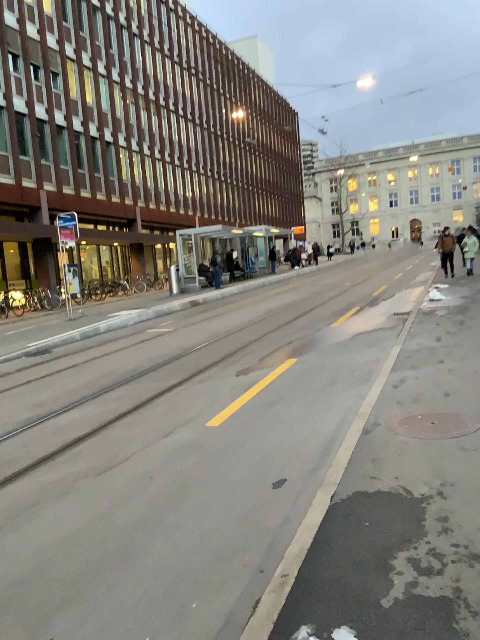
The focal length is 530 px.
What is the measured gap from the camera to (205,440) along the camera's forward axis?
16.3ft

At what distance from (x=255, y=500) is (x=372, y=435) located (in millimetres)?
1238

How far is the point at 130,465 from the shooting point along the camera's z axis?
4559 mm

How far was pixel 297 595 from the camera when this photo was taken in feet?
8.09

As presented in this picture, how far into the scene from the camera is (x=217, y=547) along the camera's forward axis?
311 centimetres

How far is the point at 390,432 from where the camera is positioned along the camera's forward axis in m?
4.36

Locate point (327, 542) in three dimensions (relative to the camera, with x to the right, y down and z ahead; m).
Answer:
(0.48, 1.24, 2.88)

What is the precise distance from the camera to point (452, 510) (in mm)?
3006

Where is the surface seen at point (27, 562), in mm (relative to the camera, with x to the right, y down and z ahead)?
(-1252, 1478, 3158)

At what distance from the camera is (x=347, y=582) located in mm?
2482

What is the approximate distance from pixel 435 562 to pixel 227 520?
1.35 metres

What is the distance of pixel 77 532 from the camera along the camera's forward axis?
3482 mm

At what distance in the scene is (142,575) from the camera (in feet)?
9.59

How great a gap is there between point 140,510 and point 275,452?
1256 mm

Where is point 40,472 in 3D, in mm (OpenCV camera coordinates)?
(-1689, 1355, 4527)
